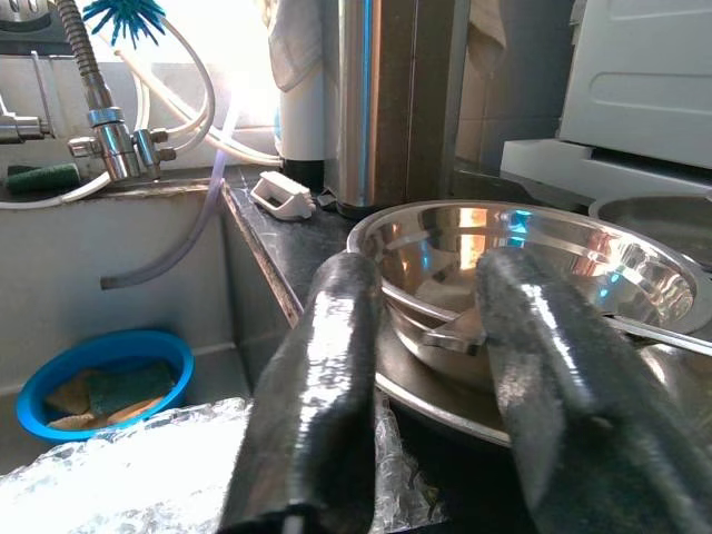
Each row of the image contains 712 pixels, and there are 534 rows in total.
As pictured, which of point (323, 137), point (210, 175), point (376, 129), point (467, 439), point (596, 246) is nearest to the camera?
point (467, 439)

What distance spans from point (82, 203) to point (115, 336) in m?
0.15

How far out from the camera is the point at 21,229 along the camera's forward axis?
1.431 ft

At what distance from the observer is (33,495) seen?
4.42 inches

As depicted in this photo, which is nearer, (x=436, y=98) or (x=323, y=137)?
(x=436, y=98)

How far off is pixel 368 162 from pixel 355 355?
0.30m

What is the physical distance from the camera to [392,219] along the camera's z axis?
214mm

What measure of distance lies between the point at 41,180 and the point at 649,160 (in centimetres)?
60.5

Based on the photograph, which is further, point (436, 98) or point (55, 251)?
point (55, 251)

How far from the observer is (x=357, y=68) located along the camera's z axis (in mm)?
335

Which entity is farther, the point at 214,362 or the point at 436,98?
the point at 214,362

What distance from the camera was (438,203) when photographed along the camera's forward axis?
22.9 cm

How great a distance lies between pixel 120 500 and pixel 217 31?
19.61 inches

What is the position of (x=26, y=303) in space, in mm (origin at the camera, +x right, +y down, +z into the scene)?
(-354, 50, 461)

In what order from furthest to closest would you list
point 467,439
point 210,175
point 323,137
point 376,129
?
point 210,175 > point 323,137 > point 376,129 > point 467,439

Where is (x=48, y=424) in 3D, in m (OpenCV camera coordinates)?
(-0.293, 0.160, 0.408)

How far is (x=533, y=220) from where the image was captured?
225 millimetres

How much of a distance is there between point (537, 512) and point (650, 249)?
0.17 metres

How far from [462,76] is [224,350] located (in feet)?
1.35

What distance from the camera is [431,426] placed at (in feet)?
0.46

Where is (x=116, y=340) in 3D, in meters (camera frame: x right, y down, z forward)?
(-0.273, 0.096, 0.492)

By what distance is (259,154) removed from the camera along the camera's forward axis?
476mm

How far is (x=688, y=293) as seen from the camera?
16.5 centimetres
